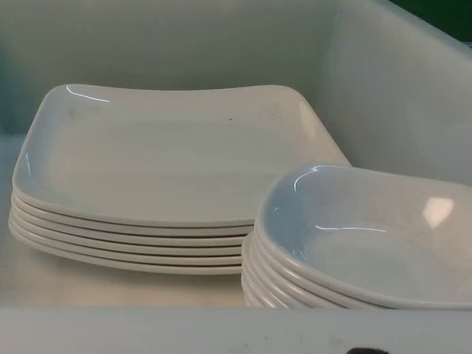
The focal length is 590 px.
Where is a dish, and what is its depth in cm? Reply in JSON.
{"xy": [142, 157], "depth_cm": 46.3}
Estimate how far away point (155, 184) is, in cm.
42.9
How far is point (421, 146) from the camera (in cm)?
40.3
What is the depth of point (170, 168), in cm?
45.2
